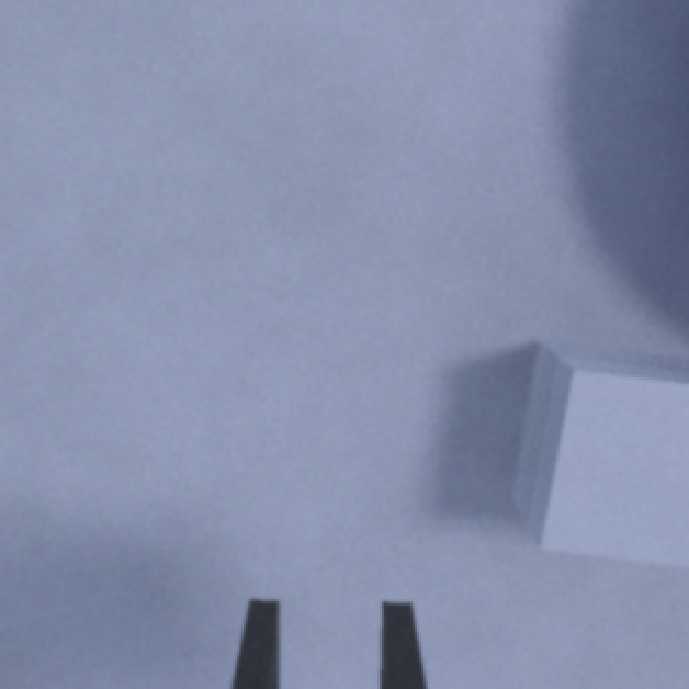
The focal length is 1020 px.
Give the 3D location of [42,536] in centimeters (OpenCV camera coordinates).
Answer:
(-6.7, 4.2, 21.9)

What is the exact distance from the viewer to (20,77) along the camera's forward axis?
0.204m

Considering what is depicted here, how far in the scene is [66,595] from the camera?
22.1 cm

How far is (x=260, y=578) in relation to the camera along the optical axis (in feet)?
0.723

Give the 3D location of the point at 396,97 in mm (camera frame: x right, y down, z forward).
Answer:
(10, -48, 205)

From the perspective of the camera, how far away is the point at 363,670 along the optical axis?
0.224 metres

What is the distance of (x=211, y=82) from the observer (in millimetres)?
204

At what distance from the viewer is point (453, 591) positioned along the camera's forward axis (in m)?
0.221

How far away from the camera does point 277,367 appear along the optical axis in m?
0.213

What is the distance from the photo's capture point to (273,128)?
0.206 metres

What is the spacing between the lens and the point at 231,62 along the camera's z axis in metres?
0.204
